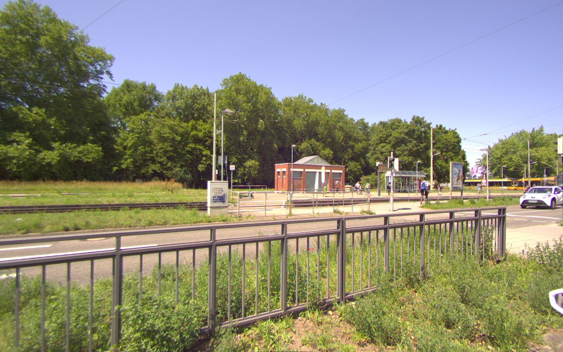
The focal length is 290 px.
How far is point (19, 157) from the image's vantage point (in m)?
30.1

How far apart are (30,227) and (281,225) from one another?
7.46 m

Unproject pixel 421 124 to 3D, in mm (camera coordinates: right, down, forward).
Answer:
(30332, -11308, 63594)

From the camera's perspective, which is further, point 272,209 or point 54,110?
point 54,110

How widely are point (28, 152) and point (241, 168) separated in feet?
98.4

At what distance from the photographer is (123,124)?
6448cm

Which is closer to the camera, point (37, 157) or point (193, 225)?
point (193, 225)

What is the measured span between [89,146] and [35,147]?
5.34 metres

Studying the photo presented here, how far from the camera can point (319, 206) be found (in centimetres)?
1619

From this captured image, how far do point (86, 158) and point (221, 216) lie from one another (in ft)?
112

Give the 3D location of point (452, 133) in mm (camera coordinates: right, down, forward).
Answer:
(40177, -10166, 68816)

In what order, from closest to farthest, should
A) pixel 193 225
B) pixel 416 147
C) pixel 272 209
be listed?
pixel 193 225
pixel 272 209
pixel 416 147

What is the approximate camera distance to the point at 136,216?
998 centimetres

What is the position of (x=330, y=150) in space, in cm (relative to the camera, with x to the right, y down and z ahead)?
(1108, -637, 6837)

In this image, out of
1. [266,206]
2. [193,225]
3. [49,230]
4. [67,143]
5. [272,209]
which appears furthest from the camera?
[67,143]

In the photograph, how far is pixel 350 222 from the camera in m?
11.2

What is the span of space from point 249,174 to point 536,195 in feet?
140

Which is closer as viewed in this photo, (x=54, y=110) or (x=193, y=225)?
(x=193, y=225)

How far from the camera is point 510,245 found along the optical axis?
6202mm

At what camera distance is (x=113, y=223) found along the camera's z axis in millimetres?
9242

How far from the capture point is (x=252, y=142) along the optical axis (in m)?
56.5

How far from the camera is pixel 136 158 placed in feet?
165

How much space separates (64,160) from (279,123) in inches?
1636
